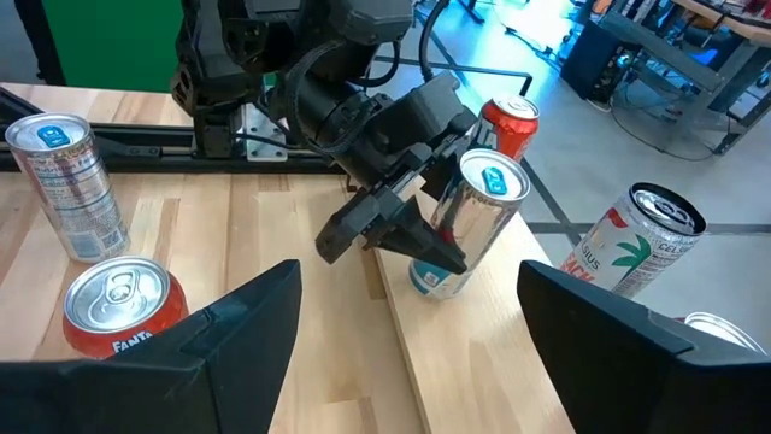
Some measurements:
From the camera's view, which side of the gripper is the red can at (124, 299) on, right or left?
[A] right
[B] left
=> B
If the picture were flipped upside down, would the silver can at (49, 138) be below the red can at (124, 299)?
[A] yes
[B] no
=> A
